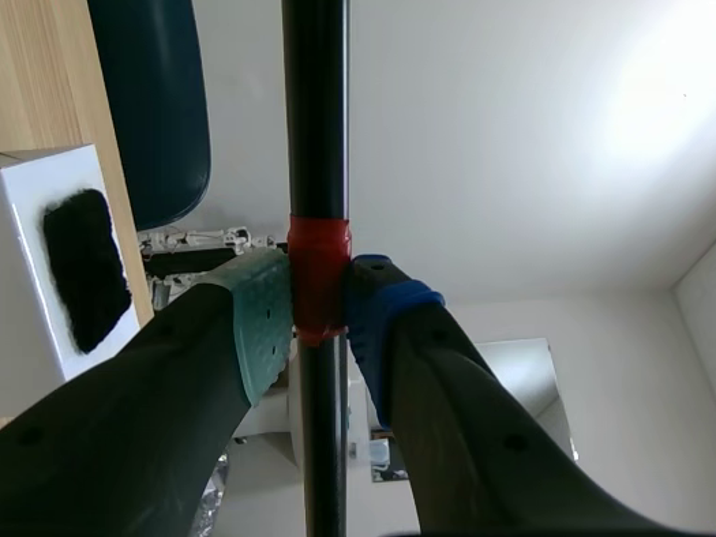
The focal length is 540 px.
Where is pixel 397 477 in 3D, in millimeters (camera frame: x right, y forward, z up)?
(175, 2363, -922)

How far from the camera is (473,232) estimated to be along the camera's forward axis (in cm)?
215.6

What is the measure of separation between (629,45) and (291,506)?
214.2 centimetres

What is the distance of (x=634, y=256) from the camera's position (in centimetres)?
237.3

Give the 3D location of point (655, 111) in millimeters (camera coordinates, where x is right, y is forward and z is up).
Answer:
(928, 1621, 492)

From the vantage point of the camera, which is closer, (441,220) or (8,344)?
(8,344)

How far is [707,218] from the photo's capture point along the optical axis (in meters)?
2.131

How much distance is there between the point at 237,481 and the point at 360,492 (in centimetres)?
54.7

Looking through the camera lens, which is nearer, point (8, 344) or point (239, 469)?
point (8, 344)

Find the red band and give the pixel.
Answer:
(317, 274)

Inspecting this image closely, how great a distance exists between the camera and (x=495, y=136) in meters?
1.700

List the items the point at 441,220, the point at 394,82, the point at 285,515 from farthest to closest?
the point at 285,515 > the point at 441,220 > the point at 394,82

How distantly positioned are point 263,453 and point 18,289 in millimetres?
2299

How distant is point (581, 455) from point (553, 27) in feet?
6.015

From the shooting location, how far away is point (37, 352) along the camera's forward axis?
0.323 meters

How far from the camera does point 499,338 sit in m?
2.640

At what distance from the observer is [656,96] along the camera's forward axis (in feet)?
5.141

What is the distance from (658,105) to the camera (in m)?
1.599
